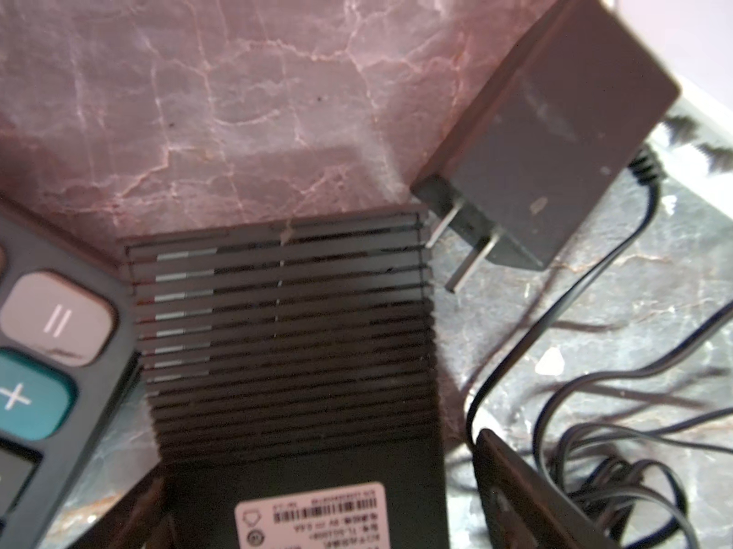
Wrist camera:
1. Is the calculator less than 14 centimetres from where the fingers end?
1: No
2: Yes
2
